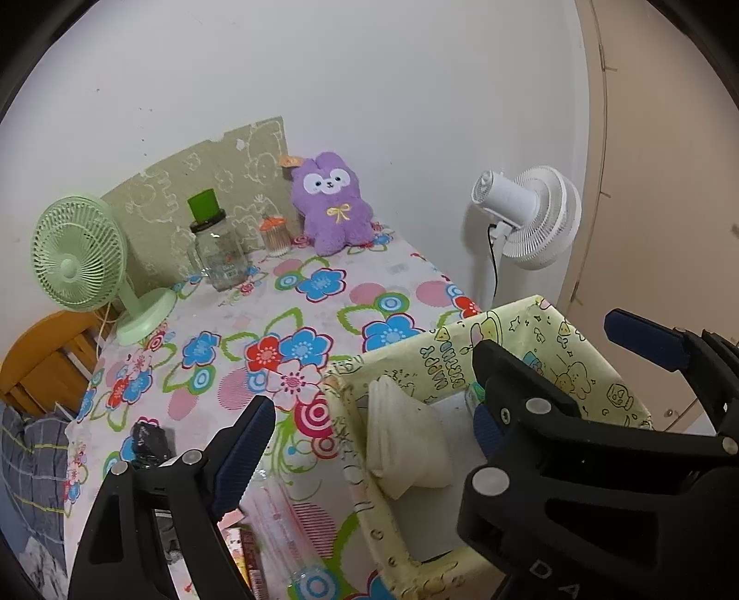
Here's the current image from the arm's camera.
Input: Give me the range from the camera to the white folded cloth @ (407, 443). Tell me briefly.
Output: Looks like 0.162 m.
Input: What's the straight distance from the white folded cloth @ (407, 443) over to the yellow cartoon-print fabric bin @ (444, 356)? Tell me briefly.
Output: Just about 0.077 m.
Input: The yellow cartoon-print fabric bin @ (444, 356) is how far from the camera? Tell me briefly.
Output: Somewhere near 0.212 m.
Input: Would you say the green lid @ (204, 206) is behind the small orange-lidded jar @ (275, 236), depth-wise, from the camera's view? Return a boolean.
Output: false
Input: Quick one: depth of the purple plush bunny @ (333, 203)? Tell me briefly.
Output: 0.484 m from the camera.
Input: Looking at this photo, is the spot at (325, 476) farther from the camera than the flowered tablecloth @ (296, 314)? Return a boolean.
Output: false
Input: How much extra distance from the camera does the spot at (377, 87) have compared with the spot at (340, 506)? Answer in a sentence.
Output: The spot at (377, 87) is 0.263 m farther back.
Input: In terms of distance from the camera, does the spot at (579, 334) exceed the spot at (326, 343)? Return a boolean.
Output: false
